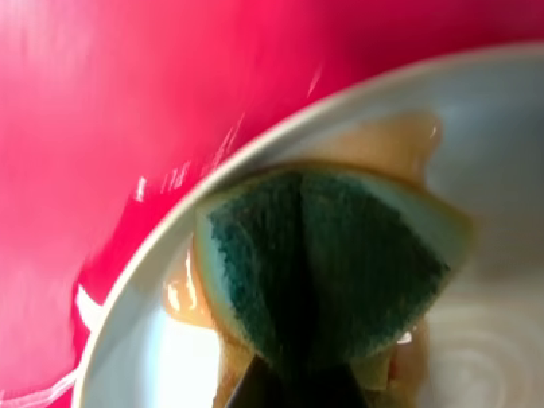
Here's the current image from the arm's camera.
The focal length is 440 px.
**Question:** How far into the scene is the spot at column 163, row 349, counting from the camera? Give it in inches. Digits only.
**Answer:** 4

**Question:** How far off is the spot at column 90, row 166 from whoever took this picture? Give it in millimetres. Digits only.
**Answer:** 93

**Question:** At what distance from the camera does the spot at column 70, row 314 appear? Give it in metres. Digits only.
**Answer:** 0.11

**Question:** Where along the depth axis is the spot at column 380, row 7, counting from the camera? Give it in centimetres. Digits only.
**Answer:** 8

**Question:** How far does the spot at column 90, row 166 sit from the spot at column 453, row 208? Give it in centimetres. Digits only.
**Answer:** 8

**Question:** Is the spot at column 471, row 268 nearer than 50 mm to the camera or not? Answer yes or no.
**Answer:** no

